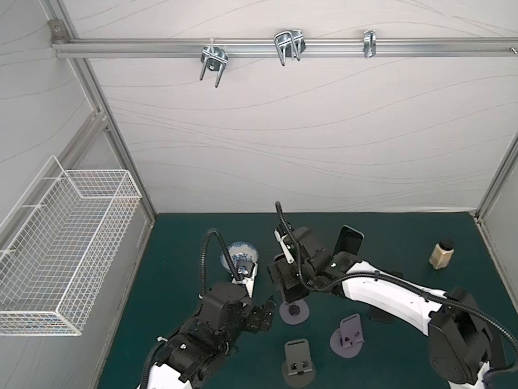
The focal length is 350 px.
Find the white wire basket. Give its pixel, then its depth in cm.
(43, 271), 69.4 cm
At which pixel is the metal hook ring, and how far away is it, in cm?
(369, 48), 79.8 cm
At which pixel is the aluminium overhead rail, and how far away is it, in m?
(311, 46), 0.802 m
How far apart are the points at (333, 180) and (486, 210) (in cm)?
56.4
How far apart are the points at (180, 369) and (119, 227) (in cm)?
37.9
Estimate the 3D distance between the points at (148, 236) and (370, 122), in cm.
82.3
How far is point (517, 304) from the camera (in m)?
1.067
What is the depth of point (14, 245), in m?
0.641
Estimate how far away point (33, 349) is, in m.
0.722
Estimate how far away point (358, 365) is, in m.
0.910
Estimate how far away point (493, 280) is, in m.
1.100
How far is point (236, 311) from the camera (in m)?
0.580
